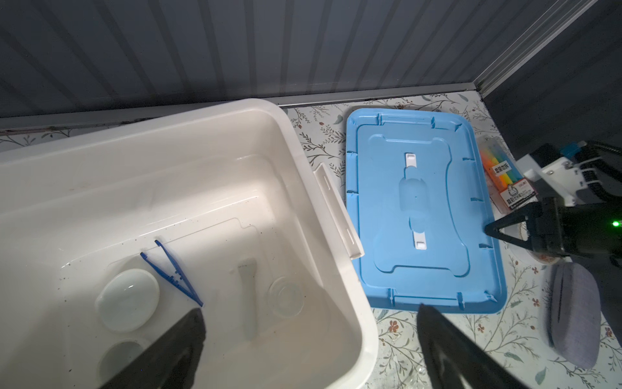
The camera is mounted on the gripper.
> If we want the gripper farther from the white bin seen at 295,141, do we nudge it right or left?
right
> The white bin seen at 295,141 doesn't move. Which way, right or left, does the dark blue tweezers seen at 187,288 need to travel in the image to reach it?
right
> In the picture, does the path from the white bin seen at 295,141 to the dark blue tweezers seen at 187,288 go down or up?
down
